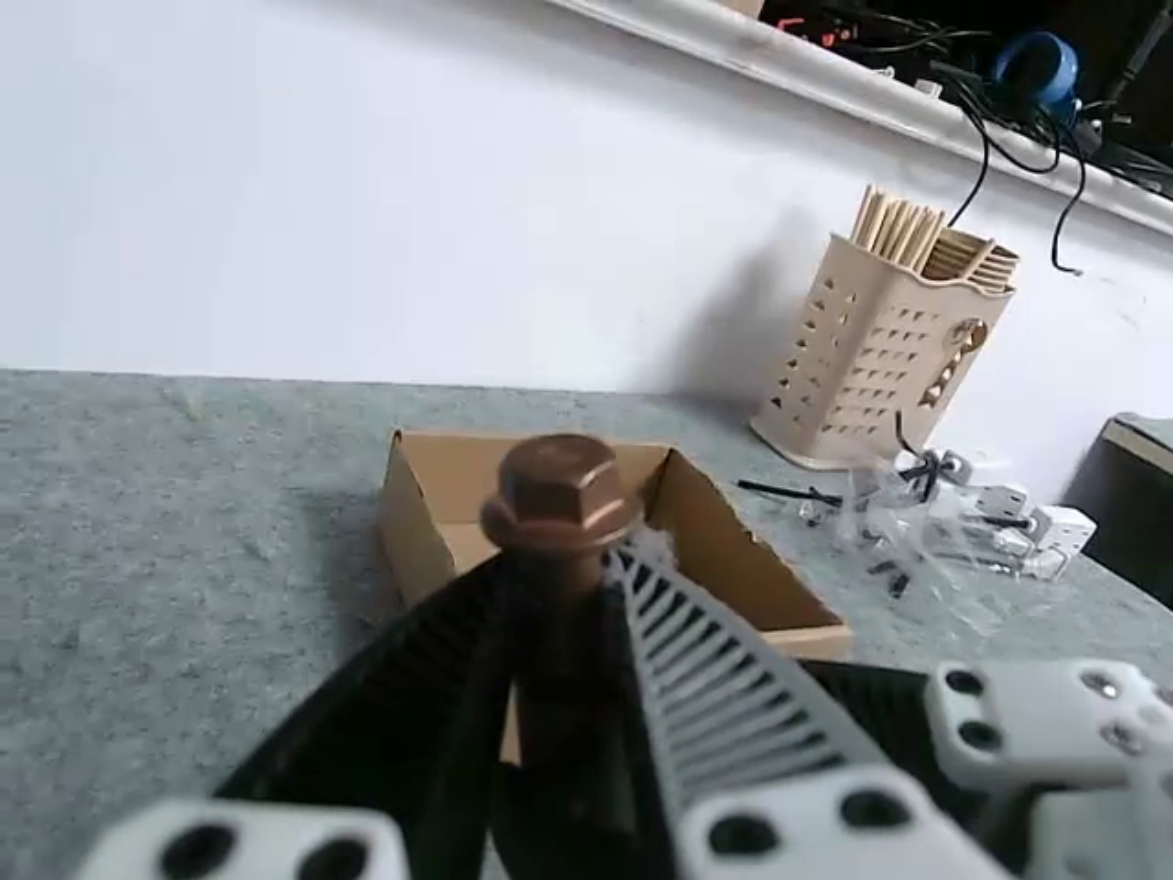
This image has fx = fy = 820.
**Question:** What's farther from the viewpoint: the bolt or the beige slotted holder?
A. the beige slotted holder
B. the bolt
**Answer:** A

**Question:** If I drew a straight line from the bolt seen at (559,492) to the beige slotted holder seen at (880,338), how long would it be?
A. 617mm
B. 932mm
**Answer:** A

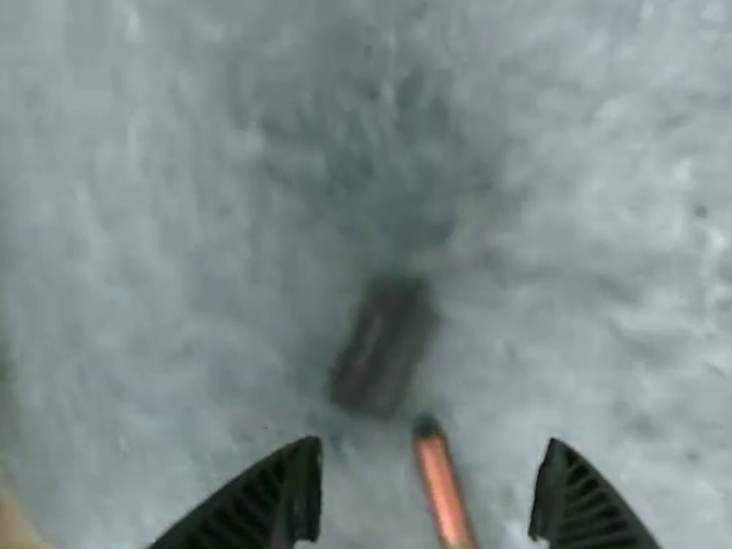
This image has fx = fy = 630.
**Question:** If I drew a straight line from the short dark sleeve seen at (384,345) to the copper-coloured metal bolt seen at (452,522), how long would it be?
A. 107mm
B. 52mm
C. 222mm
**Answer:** B

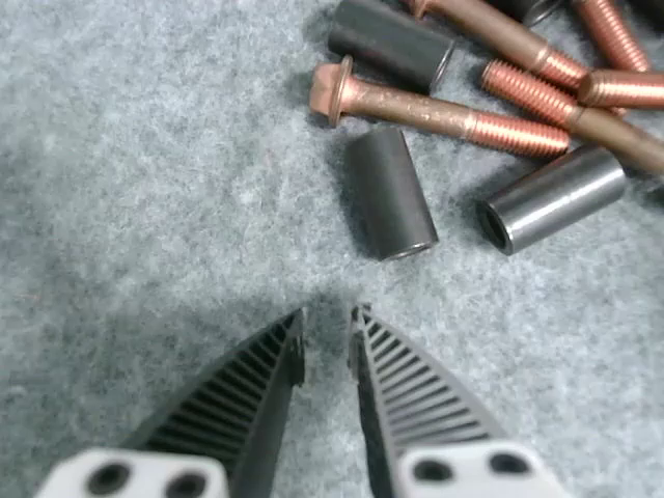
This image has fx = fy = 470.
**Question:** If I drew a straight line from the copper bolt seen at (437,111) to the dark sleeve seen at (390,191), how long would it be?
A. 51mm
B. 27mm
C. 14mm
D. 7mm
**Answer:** B

